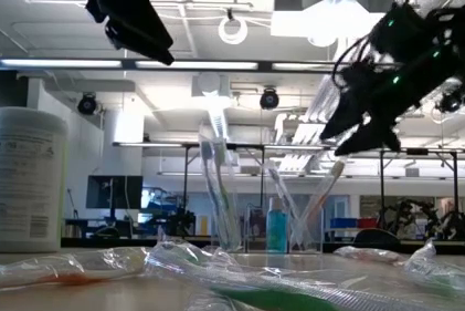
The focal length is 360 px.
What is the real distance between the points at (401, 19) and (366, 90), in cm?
15.4
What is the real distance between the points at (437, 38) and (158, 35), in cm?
39.4
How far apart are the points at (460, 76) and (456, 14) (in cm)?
8.0
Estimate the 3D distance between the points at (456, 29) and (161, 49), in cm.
38.6
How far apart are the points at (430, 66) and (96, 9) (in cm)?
43.7
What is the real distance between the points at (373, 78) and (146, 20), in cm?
34.0
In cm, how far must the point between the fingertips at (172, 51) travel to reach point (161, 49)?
3.1
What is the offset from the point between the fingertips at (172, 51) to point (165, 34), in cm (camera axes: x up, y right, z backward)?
0.5, -0.2, 3.1
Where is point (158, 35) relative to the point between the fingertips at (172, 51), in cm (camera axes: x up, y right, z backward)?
0.3, -0.9, 3.3
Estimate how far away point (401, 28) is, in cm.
52.7
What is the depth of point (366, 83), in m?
0.473
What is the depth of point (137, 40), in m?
0.440
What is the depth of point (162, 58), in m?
0.440
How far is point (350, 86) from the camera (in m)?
0.481
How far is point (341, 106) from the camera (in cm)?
53.7
